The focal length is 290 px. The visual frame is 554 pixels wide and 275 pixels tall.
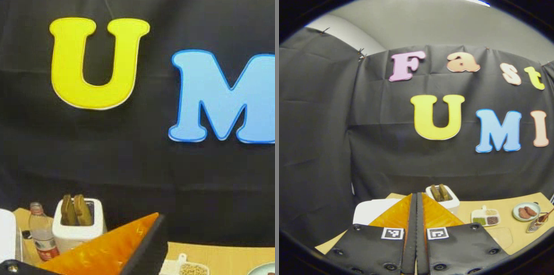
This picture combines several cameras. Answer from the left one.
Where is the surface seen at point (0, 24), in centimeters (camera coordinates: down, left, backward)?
(-41.8, 54.2, -90.1)

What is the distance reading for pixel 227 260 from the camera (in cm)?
73.0

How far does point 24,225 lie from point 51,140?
1.161 ft

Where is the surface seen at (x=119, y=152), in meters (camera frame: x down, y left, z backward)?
(0.051, 0.058, -0.904)

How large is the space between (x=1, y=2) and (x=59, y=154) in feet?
2.16

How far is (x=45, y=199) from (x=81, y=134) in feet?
1.05

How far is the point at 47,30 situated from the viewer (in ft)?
2.87

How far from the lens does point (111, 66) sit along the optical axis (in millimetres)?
854

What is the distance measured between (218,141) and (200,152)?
6.8cm

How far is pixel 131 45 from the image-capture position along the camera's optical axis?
831 mm

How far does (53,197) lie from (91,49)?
57.4 cm

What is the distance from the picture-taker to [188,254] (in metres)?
0.78

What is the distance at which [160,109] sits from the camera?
2.807 feet

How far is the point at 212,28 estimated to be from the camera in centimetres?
77.4

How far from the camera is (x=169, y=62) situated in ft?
2.69

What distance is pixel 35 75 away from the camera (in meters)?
0.91

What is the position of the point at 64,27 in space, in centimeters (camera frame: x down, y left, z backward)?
(-38.1, 25.9, -85.7)

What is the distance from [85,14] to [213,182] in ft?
2.38
